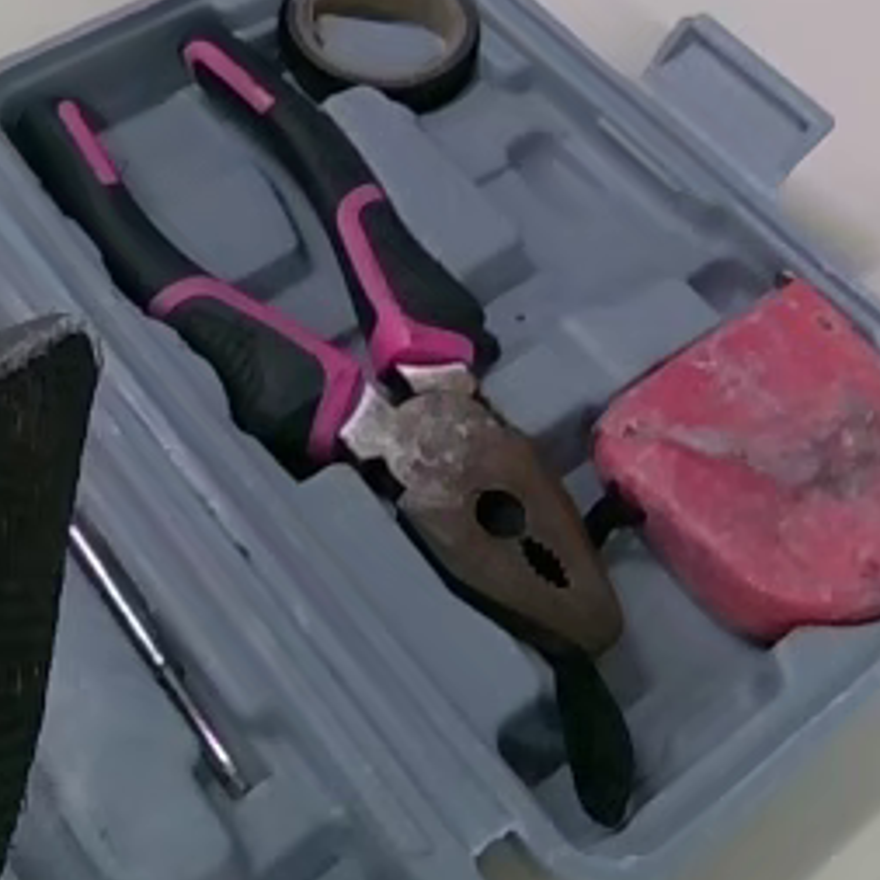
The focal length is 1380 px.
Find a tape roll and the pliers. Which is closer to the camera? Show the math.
Tape roll: at (346, 15), depth ≈ 31.4 cm
Pliers: at (492, 520), depth ≈ 23.5 cm
Depths: 23.5 < 31.4
Answer: pliers
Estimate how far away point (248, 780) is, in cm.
20.2
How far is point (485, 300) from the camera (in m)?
0.263
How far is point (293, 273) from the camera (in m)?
0.266
